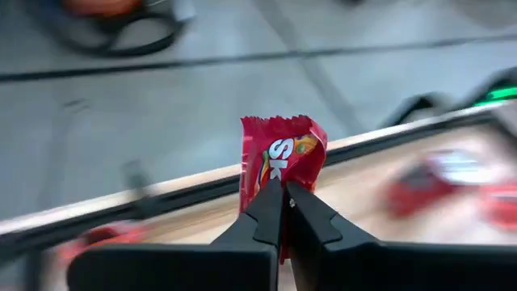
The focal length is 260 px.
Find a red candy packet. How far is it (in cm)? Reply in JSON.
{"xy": [284, 141], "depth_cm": 11.4}
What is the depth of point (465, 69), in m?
2.667
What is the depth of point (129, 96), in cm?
151.2
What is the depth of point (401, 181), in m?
0.399
